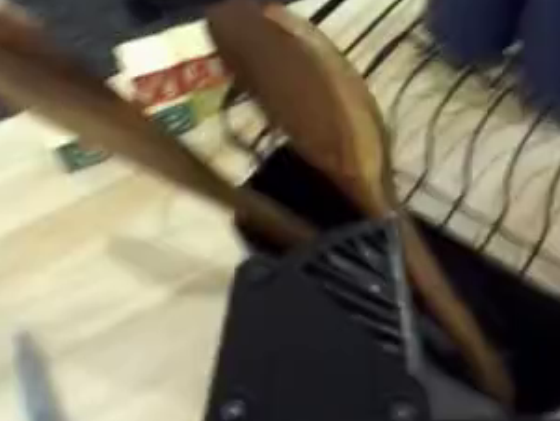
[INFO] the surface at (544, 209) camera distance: 42 cm
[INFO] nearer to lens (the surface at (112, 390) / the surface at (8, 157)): the surface at (112, 390)
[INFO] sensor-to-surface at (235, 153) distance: 46 cm
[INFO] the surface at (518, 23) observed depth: 45 cm
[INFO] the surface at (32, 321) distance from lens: 40 cm
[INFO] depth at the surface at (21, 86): 21 cm
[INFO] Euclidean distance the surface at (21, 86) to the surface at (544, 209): 33 cm
